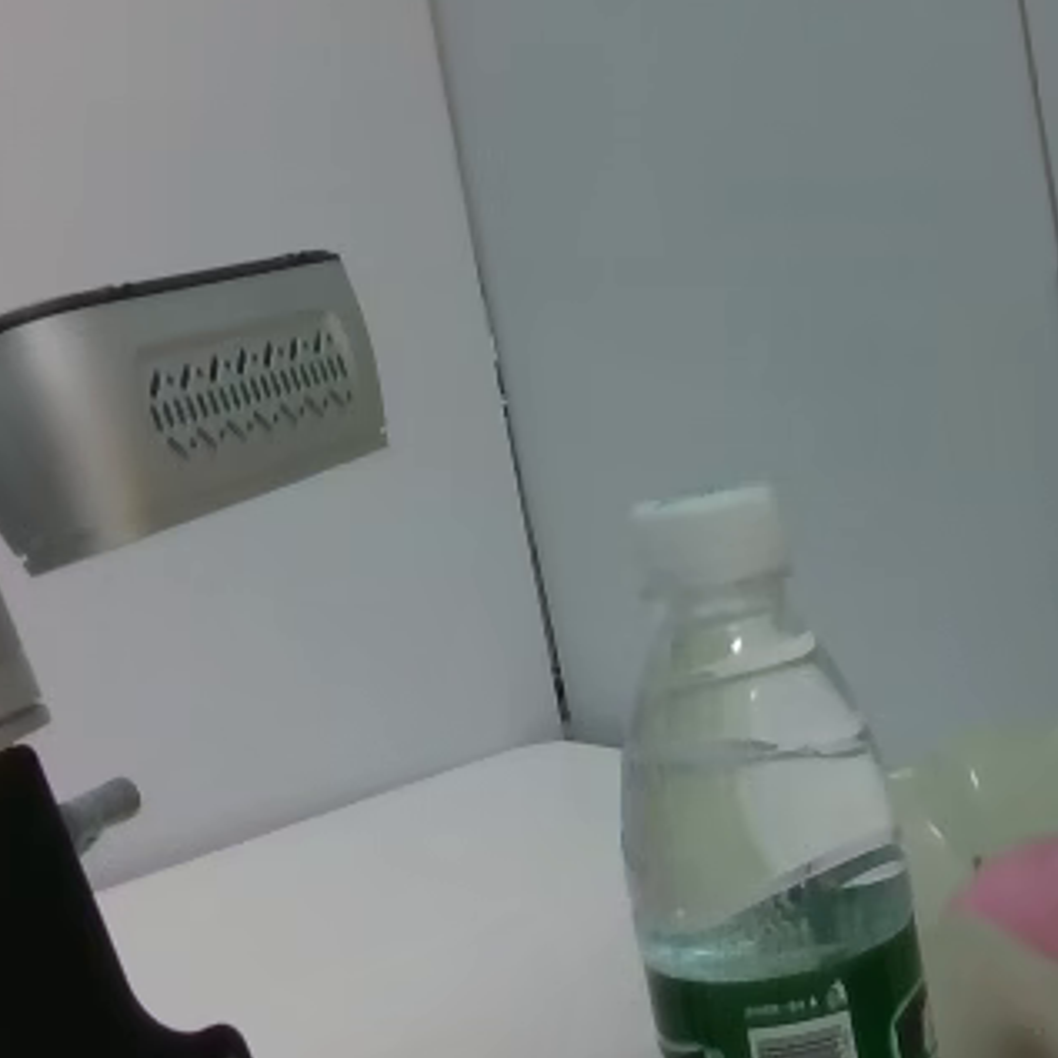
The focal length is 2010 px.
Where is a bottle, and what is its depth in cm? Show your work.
Pixel: (759, 819)
Edges: (633, 890), (896, 844)
Size in pixels = sqrt((896 - 633)^2 + (890 - 844)^2) = 267 px
Real size ≈ 5.6 cm
Depth = focal length * real size / size in pixels = 2010 * 5.6 / 267 = 42.2 cm
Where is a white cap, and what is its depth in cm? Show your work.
Pixel: (699, 542)
Edges: (637, 552), (782, 527)
Size in pixels = sqrt((782 - 637)^2 + (552 - 527)^2) = 147 px
Real size ≈ 3.1 cm
Depth = focal length * real size / size in pixels = 2010 * 3.1 / 147 = 42.4 cm
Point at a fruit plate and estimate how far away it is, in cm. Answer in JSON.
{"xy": [1026, 1019], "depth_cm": 48.7}
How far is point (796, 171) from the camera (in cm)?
79.1
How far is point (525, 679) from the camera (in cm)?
101.4
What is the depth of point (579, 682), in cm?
100.7
